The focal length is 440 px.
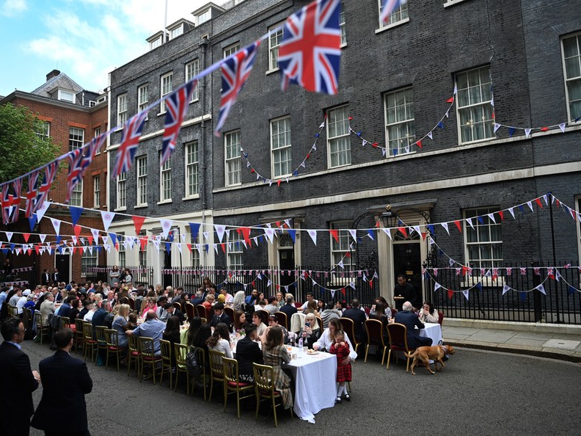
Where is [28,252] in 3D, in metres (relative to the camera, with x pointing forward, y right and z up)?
(27.16, -16.09, -2.09)

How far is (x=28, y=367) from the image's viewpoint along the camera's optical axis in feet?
15.6

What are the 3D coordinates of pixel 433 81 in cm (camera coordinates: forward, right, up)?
(1470, 478, 454)

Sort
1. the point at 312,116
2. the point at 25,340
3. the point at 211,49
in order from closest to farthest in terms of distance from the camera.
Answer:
1. the point at 25,340
2. the point at 312,116
3. the point at 211,49

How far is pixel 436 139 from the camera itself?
47.6 ft

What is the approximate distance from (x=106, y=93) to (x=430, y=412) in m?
36.9

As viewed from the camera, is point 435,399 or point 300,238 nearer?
point 435,399

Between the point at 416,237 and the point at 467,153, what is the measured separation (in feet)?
10.6

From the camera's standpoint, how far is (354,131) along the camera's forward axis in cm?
1655

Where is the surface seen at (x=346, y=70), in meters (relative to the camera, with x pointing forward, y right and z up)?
(16.90, 2.15, 5.66)

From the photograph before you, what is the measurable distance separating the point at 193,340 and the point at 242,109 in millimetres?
14600

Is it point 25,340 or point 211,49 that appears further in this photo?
point 211,49

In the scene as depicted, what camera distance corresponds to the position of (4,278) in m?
27.5

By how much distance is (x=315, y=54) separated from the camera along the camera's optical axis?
3812 millimetres

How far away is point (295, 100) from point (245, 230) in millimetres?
6778

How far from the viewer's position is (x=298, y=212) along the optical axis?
59.2 ft

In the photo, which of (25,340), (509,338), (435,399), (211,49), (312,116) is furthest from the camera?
(211,49)

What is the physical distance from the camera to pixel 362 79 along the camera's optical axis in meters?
16.4

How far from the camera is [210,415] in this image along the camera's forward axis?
6.82 metres

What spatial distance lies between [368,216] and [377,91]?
4.53 meters

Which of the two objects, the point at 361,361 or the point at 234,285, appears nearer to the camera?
the point at 361,361

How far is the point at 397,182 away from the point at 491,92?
400 cm

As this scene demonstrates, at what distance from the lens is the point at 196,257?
22614mm
